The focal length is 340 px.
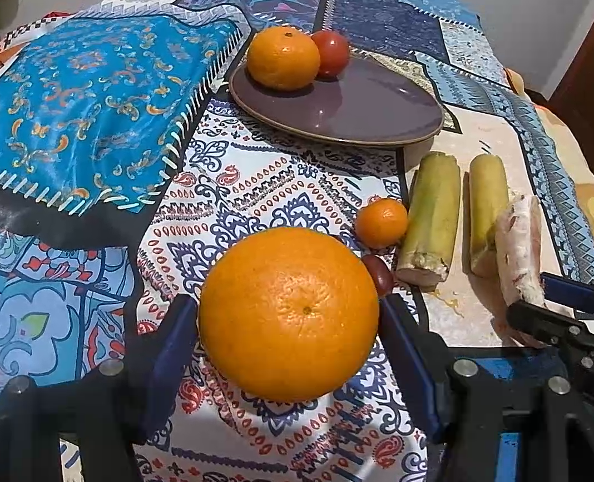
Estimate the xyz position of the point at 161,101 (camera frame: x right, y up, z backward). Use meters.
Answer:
(-0.109, 0.110, -0.242)

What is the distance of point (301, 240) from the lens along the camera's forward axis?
114 millimetres

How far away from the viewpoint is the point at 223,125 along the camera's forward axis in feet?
0.827

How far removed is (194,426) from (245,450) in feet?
0.079

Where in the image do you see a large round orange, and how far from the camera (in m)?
(288,312), 0.099 m

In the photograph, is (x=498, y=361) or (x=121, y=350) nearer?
(x=121, y=350)

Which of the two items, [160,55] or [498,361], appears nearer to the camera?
[498,361]

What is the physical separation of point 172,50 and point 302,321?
0.977 feet

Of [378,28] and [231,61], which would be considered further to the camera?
[378,28]

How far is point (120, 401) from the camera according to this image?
0.065 m

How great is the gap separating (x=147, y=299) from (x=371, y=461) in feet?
0.435

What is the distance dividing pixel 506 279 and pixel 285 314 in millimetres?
149

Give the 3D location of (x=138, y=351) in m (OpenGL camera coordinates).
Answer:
(-0.041, -0.030, -0.080)

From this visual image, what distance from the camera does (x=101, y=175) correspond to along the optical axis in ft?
0.670

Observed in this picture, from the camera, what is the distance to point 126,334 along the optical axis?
15.0 centimetres

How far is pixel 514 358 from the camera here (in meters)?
0.179

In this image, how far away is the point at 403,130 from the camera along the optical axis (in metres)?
0.270

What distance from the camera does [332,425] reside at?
5.81 inches
